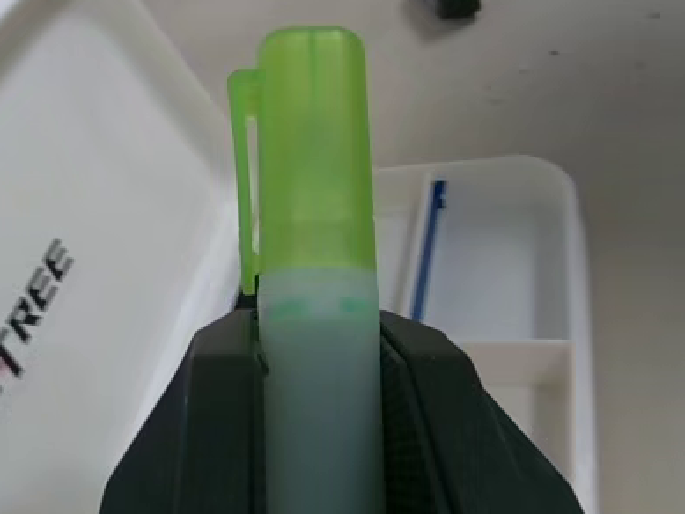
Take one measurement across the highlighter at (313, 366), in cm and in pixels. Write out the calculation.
Real size ~ 1.4 cm
Edges: (266, 367), (379, 365)
Apparent size = sqrt((379 - 266)**2 + (367 - 365)**2) = 113 px
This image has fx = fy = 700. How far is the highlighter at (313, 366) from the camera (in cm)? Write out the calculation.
Distance from the camera = focal length * real size / apparent size = 700 * 1.4 / 113 = 8.7 cm
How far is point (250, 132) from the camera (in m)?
0.12
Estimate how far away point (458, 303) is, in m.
0.17
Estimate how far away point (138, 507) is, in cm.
6.3
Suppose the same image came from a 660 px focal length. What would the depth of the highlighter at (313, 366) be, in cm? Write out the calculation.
Distance from the camera = focal length * real size / apparent size = 660 * 1.4 / 113 = 8.2 cm
